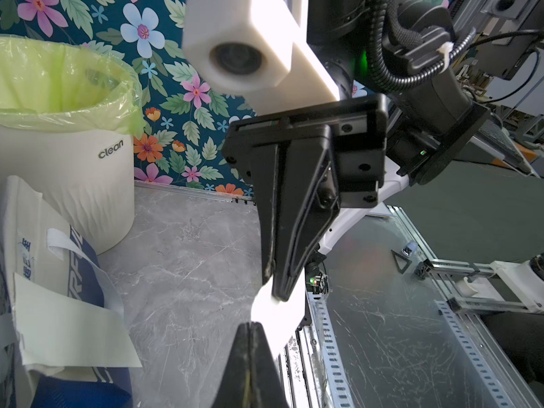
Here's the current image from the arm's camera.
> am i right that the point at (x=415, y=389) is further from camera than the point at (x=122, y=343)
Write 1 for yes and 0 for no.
1
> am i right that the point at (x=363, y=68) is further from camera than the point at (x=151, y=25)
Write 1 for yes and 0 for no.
0
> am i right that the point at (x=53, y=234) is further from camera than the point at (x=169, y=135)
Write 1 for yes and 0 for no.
0
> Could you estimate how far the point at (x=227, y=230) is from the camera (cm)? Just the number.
62.6
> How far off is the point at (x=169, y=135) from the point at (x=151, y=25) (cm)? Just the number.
23.7
